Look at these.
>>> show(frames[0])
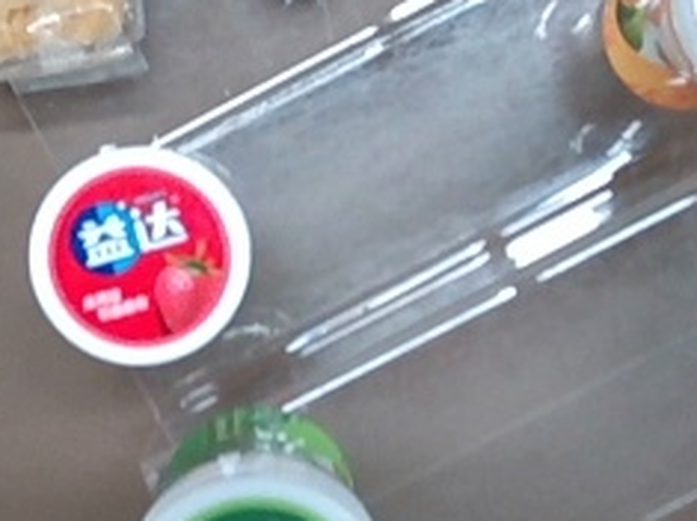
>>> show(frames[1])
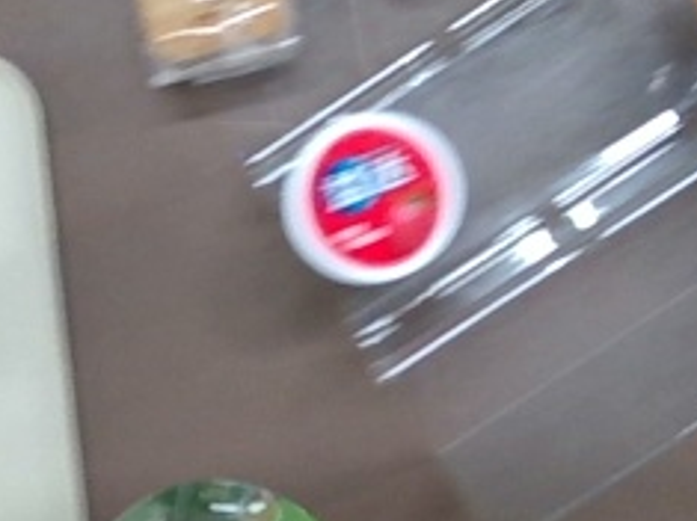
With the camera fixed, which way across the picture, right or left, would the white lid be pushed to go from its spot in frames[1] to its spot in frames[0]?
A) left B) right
A
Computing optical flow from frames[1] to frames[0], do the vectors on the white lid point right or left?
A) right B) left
B
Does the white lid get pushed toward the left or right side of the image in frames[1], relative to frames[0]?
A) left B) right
B
